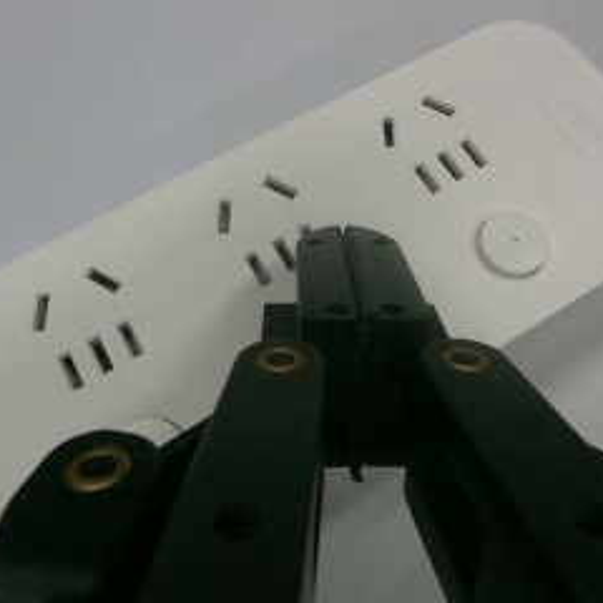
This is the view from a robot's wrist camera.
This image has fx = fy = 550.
the round button at (513, 239) real width	1.5 cm
the power strip at (486, 157) z-depth	12.4 cm
